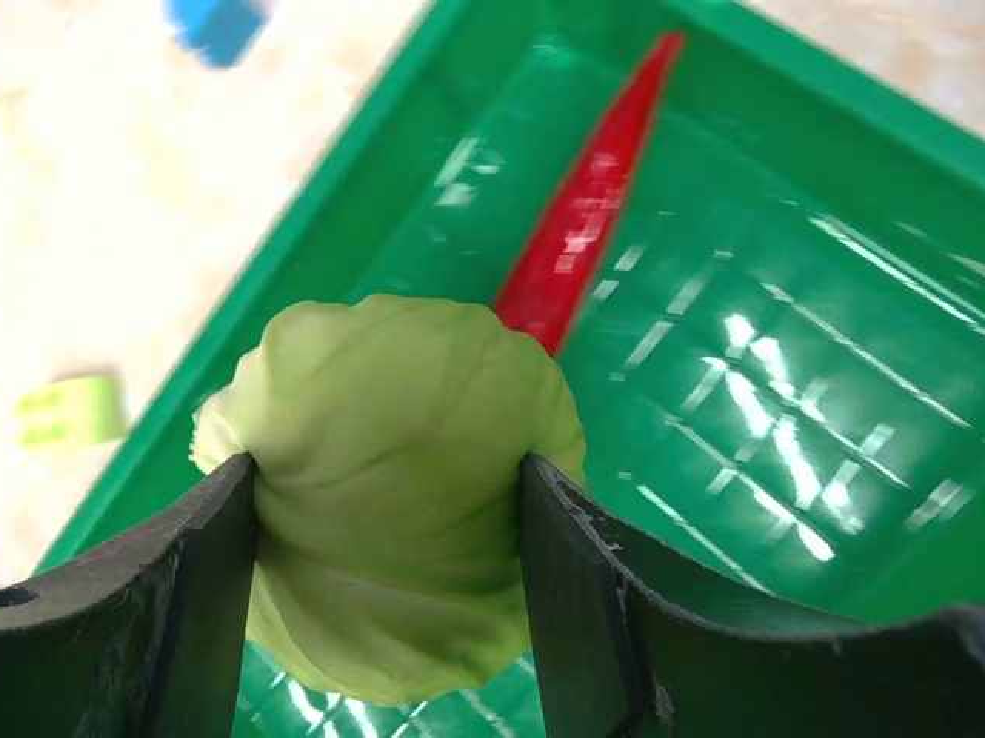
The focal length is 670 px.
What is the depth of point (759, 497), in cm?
23.9
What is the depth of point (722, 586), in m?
0.077
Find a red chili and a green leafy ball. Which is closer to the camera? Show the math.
Red chili: at (590, 200), depth ≈ 23.0 cm
Green leafy ball: at (388, 398), depth ≈ 13.2 cm
Comparison: 13.2 < 23.0
Closer: green leafy ball
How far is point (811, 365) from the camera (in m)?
0.234
